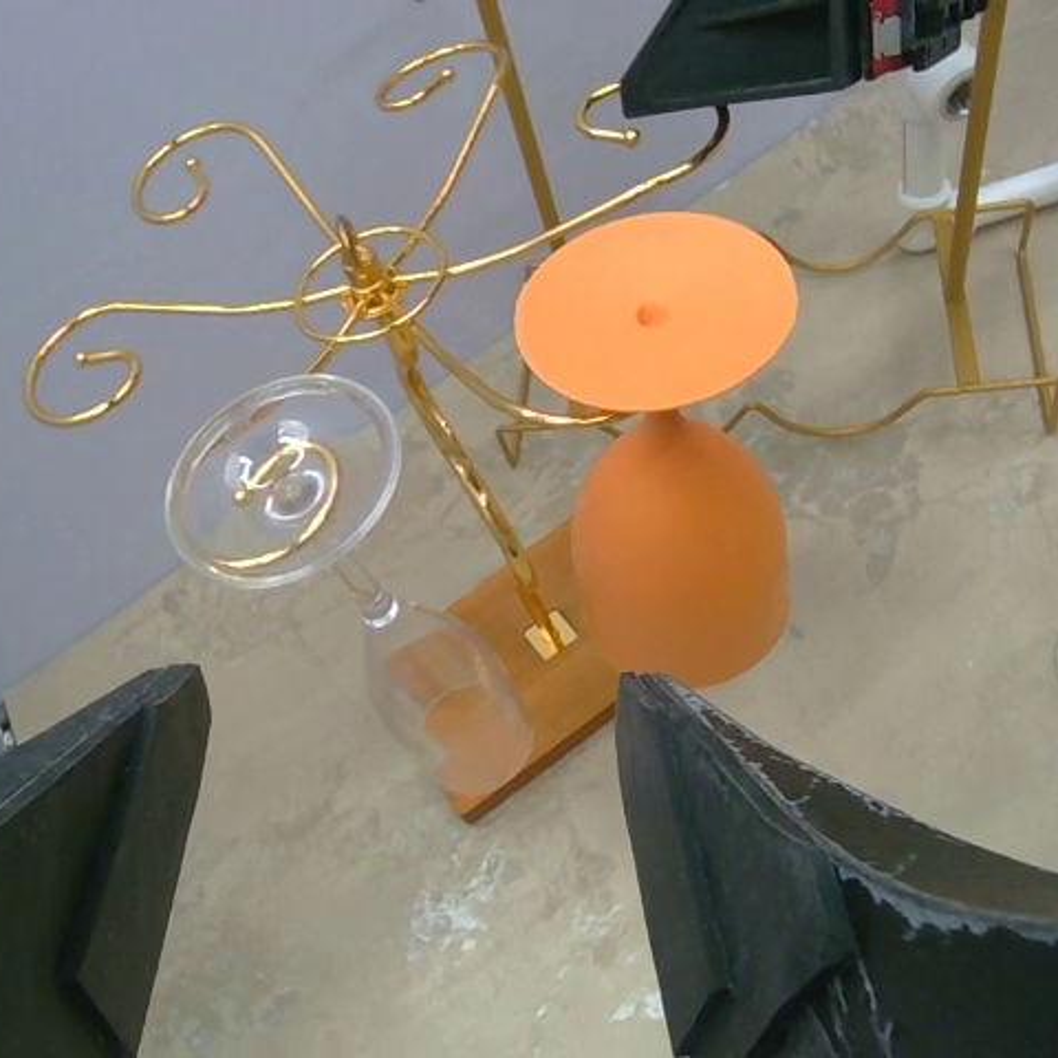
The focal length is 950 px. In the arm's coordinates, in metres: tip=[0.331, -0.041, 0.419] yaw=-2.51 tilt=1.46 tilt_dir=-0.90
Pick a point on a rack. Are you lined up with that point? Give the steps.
Rack: at (380, 285)
Where the gripper would land if lowered straight down: (715, 1037)
Gap right in the picture ≈ -0.049 m
Gap up in the picture ≈ 0.202 m
Picture right, in the arm's axes = (cos(yaw), sin(yaw)) = (cos(-2.51), sin(-2.51)) = (-0.807, -0.590)
Picture up, in the arm's axes = (-sin(yaw), cos(yaw)) = (0.590, -0.807)
Move = gap right × picture right + gap up × picture up = -0.049 × (-0.807, -0.590) + 0.202 × (0.590, -0.807) = (0.159, -0.134) m
Goal = tip + move = (0.331, -0.041) + (0.159, -0.134) = (0.490, -0.175) m
Distance to move = √(0.159² + (-0.134)²) = 0.208 m
Lined up (within 0.02 m)? 0.208 ≥ 0.02, so no
